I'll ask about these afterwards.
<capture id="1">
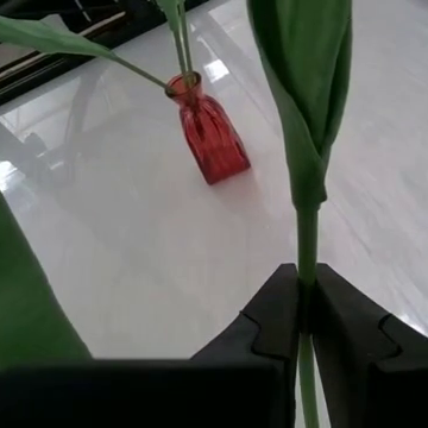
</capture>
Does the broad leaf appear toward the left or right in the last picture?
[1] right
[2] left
[2]
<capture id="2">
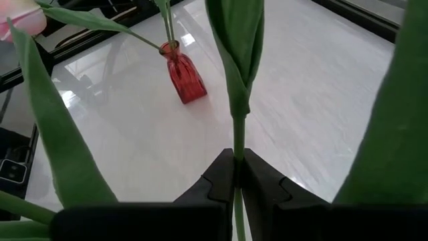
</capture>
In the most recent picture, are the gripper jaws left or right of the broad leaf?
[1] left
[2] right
[2]
